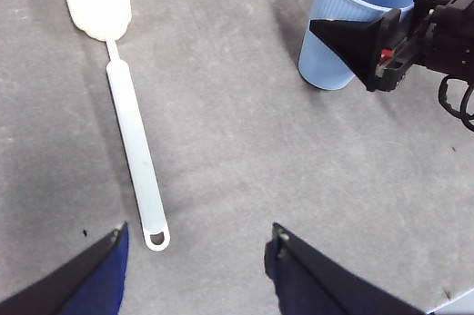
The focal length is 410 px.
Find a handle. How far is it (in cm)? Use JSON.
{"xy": [153, 220], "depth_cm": 31.9}
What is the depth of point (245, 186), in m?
0.364
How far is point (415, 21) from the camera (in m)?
0.338
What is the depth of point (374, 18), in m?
0.340
